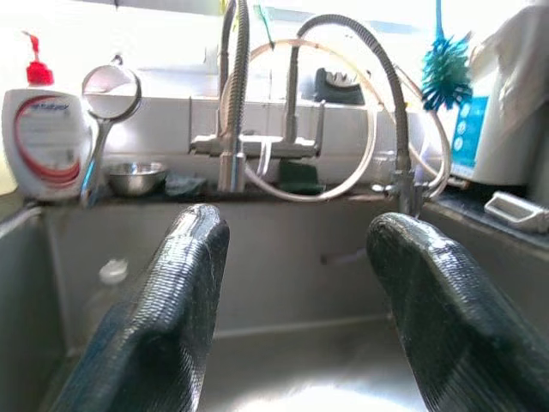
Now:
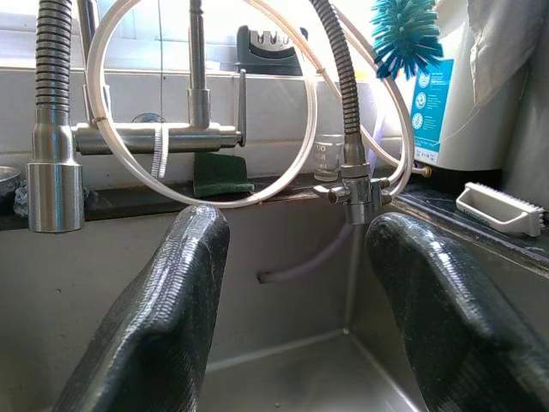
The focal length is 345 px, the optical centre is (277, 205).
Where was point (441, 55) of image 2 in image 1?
[471, 96]
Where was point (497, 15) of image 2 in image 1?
[522, 64]
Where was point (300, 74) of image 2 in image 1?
[363, 104]
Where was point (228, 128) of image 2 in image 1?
[308, 143]
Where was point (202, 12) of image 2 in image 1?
[297, 62]
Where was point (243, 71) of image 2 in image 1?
[322, 102]
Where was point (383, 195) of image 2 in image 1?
[423, 196]
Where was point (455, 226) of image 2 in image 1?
[480, 223]
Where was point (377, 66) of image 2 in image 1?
[423, 102]
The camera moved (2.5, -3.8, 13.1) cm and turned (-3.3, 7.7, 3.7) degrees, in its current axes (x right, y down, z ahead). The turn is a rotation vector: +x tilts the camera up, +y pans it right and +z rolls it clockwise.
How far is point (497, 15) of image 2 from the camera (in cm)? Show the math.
In image 1: (522, 64)
Lens distortion: small
Corrected for the turn = (522, 64) rotated by (3.3, -7.7, -3.7) degrees = (454, 39)
Disparity in x = 454 - 497 = -43 px
Pixels from centre = 454 - 277 = 177 px
Depth = (focal length * move right - pixels from centre * move ahead) / disparity = (345 * 2.5 - 177 * 13.1) / (-43) = (862.5 - 2318.7) / (-43) = -1456.2 / (-43) = 33.9 cm
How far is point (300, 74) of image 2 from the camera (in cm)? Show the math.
In image 1: (363, 104)
Lens distortion: small
Corrected for the turn = (363, 104) rotated by (3.3, -7.7, -3.7) degrees = (309, 81)
Disparity in x = 309 - 300 = 9 px, too small to triangulate
Depth by eye: about 44.9 cm
